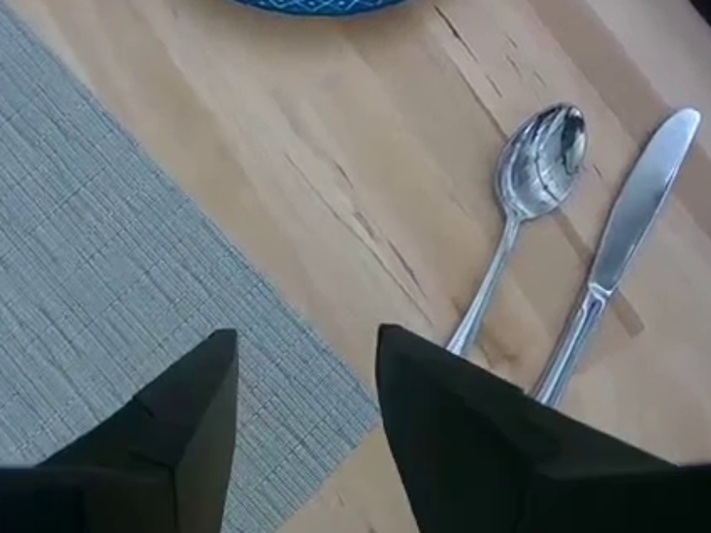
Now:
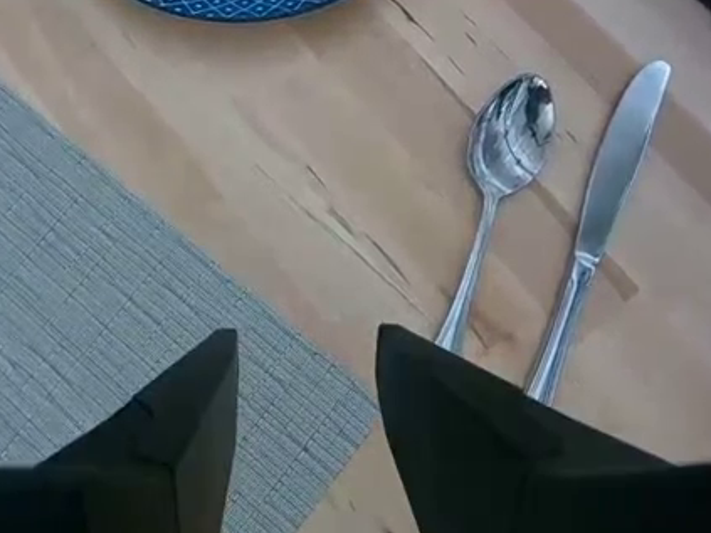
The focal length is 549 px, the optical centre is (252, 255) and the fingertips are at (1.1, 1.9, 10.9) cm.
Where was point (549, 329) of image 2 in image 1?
[554, 356]
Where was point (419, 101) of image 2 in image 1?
[454, 116]
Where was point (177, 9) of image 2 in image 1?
out of view
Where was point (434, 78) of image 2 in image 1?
[471, 95]
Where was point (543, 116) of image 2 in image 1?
[575, 146]
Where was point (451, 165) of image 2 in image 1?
[478, 182]
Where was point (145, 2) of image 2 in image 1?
out of view
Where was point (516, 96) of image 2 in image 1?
[553, 123]
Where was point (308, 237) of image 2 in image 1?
[330, 235]
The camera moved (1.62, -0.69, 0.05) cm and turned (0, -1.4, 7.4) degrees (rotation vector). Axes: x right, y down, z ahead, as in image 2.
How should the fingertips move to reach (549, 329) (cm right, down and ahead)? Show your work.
Same point in image 1: (554, 356)
Lens distortion: small
Corrected for the turn = (554, 356) rotated by (0, 1.4, -7.4) degrees = (582, 316)
Parallax in x = 582 - 549 = 33 px
Pixels from centre = 582 - 252 = 330 px
Depth = (focal length * move right - pixels from centre * move ahead) / parallax = (549 * 1.62 - 330 * 0.05) / 33 = (889.38 - 16.5) / 33 = 872.88 / 33 = 26.5 cm
Right of the camera = (x - centre x) * depth / focal length = (549 - 252) * 26.5 / 549 = 14.3 cm
Down from the camera = (y - centre y) * depth / focal length = (329 - 255) * 26.5 / 549 = 3.6 cm
From the fingertips = (right, down, depth) - fingertips = (14.3, 3.6, 26.5) - (1.1, 1.9, 10.9) = (13.2, 1.7, 15.6) cm
Between the fingers? no
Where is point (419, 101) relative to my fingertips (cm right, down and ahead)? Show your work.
Same point in image 1: (454, 116)
Lens distortion: small
Corrected for the turn = (454, 116) rotated by (0, 1.4, -7.4) degrees = (449, 89)
Parallax in x = 449 - 419 = 30 px
Pixels from centre = 449 - 252 = 197 px
Depth = (focal length * move right - pixels from centre * move ahead) / parallax = (549 * 1.62 - 197 * 0.05) / 30 = (889.38 - 9.85) / 30 = 879.53 / 30 = 29.3 cm
Right of the camera = (x - centre x) * depth / focal length = (419 - 252) * 29.3 / 549 = 8.9 cm
Down from the camera = (y - centre y) * depth / focal length = (101 - 255) * 29.3 / 549 = -8.2 cm
From the fingertips = (right, down, depth) - fingertips = (8.9, -8.2, 29.3) - (1.1, 1.9, 10.9) = (7.8, -10.1, 18.4) cm
Between the fingers? no
